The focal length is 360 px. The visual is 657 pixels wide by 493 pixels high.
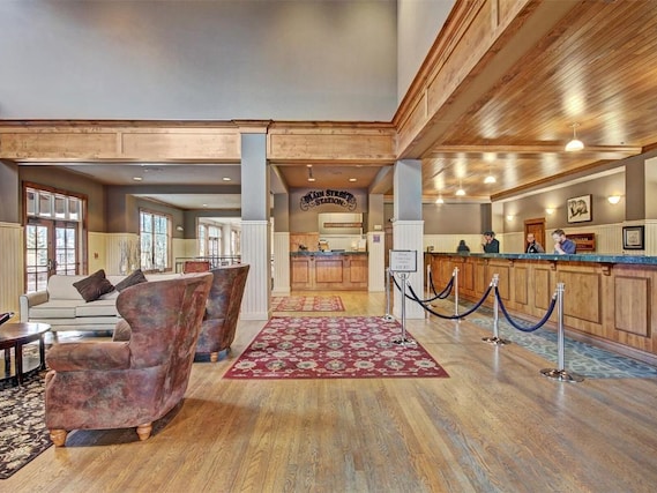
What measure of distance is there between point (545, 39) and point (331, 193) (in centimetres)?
778

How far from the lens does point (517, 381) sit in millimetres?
3128

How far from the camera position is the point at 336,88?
5967 millimetres

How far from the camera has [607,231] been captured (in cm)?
809

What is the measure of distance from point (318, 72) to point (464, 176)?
484cm

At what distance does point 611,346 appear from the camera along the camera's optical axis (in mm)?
3964

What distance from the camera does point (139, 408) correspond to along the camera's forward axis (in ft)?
7.18

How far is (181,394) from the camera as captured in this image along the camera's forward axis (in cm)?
254

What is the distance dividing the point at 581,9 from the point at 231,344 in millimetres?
4350

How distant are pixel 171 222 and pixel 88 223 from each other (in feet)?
12.7

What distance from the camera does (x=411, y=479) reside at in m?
1.83

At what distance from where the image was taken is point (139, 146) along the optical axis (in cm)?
600

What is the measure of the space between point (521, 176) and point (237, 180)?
7376 millimetres

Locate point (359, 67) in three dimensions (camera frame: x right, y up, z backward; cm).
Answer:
(52, 299, -598)

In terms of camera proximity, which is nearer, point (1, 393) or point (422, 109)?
point (1, 393)

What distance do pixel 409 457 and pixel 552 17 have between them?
286 centimetres

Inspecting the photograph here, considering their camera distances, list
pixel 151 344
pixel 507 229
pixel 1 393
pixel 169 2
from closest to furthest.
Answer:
1. pixel 151 344
2. pixel 1 393
3. pixel 169 2
4. pixel 507 229

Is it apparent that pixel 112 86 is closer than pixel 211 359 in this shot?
No

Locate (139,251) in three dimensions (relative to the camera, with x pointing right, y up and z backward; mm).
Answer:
(-5485, -133, -10430)

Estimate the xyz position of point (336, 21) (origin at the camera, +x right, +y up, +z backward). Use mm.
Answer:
(135, 3746, -5952)

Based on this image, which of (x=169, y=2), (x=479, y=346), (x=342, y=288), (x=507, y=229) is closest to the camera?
(x=479, y=346)

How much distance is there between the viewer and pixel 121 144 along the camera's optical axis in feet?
19.6

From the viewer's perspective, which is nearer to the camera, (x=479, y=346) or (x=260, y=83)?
(x=479, y=346)
